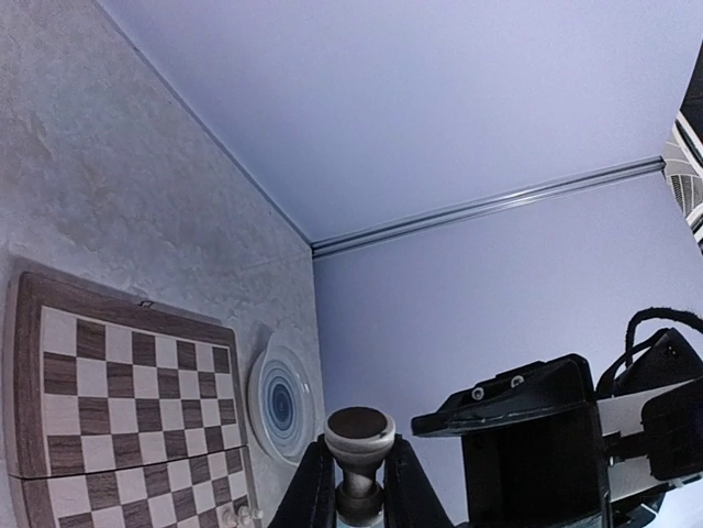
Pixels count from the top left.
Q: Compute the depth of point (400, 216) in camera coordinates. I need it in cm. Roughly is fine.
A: 90 cm
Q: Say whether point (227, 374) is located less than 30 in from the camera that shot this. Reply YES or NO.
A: YES
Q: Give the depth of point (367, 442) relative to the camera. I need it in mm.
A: 80 mm
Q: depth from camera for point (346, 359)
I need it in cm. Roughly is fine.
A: 85 cm
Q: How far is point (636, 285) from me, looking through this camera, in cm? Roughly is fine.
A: 70 cm
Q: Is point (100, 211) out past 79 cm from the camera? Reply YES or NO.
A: NO
